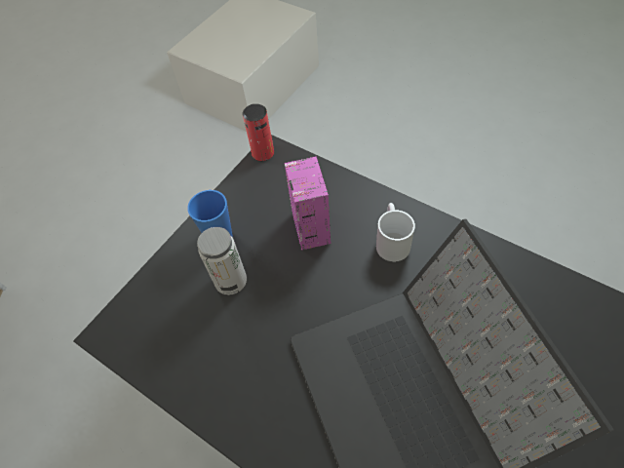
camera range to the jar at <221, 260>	0.863 meters
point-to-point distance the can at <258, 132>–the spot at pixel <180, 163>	1.094 meters
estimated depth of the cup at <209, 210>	1.013 meters
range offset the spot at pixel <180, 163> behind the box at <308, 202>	1.187 meters
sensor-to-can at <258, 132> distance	1.077 meters
